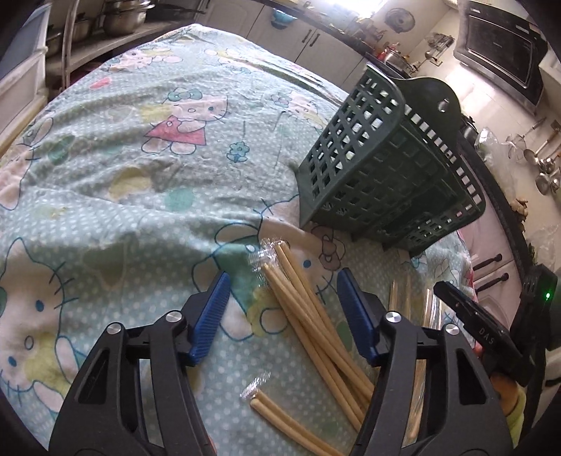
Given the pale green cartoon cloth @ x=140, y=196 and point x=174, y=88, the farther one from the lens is point x=174, y=88.
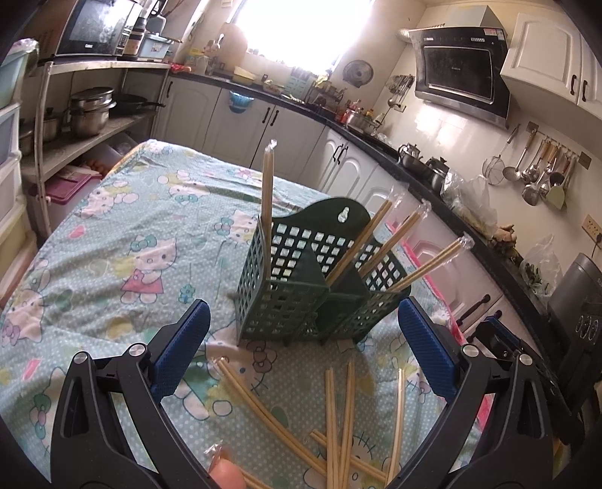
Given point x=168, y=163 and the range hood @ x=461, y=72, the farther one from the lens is the range hood @ x=461, y=72.
